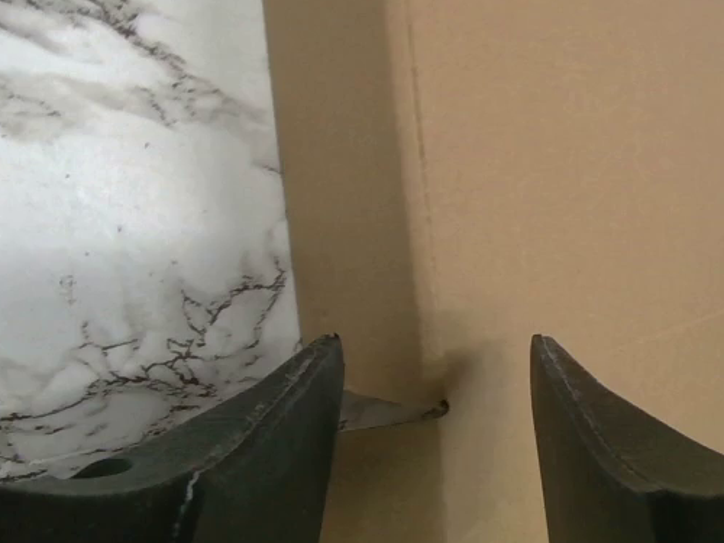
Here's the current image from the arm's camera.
**camera to the point at x=565, y=173 distance pls
(Unit: inches)**
6.8 inches or so.

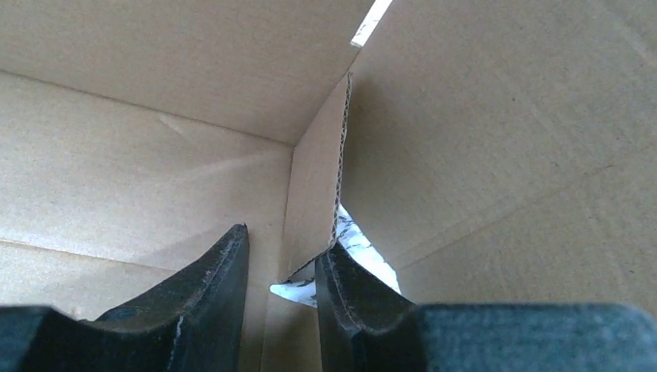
**camera to the point at x=17, y=192 distance pls
(Unit: inches)**
5.0 inches or so.

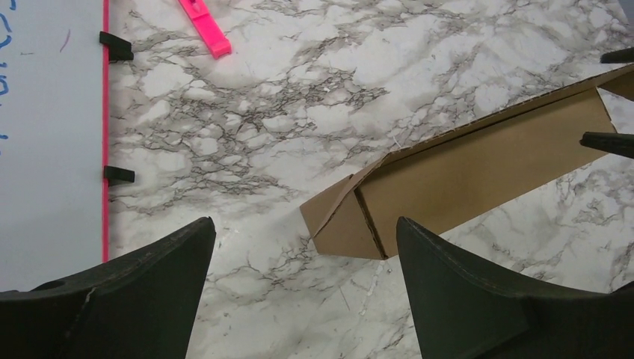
**camera to the point at x=567, y=273 distance pls
(Unit: inches)**
18.2 inches or so.

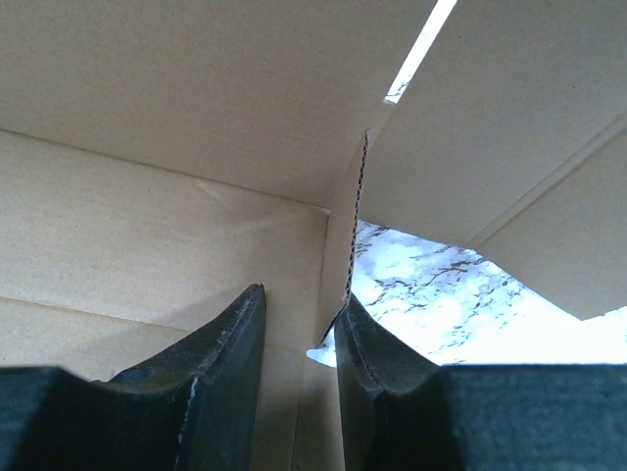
**camera to the point at x=394, y=104 distance pls
(Unit: inches)**
4.8 inches or so.

